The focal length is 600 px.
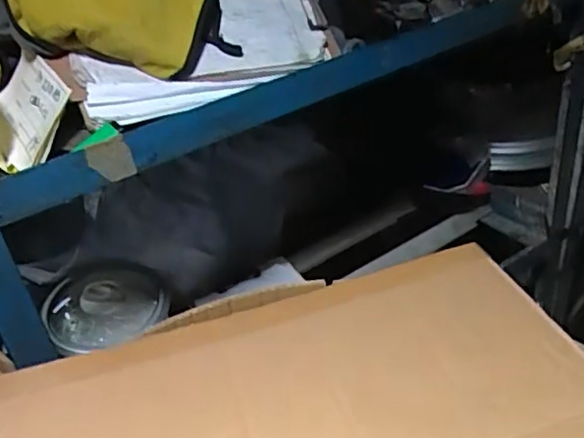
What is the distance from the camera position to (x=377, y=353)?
1.646 feet

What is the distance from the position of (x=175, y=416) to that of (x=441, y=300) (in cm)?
24.8

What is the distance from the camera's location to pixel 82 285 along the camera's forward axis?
103.5 cm

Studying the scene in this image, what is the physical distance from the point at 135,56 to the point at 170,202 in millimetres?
562

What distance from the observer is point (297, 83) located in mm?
726

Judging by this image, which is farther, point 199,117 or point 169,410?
point 199,117

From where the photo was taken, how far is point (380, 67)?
80.7 cm

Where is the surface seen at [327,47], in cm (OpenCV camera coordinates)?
(4.4, -21.5, 73.9)

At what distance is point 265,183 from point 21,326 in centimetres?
91.6

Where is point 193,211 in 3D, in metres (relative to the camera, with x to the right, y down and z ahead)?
(-0.208, -0.016, 1.243)

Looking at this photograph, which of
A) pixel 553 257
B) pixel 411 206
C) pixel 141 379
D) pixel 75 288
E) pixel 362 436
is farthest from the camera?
pixel 411 206

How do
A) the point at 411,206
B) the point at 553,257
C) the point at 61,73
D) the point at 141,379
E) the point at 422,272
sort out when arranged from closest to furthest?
1. the point at 141,379
2. the point at 422,272
3. the point at 61,73
4. the point at 553,257
5. the point at 411,206

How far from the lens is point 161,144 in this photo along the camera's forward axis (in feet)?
2.084

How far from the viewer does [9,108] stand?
2.271ft

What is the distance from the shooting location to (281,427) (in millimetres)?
457

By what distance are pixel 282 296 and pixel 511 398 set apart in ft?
0.708

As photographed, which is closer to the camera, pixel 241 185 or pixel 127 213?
pixel 127 213

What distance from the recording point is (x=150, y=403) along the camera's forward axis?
474 millimetres

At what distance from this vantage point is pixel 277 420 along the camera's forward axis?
0.463m

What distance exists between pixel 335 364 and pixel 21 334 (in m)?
0.337

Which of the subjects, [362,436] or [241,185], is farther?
[241,185]

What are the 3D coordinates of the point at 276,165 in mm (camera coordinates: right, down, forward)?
(-38, -128, 1419)

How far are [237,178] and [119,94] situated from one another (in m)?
0.820
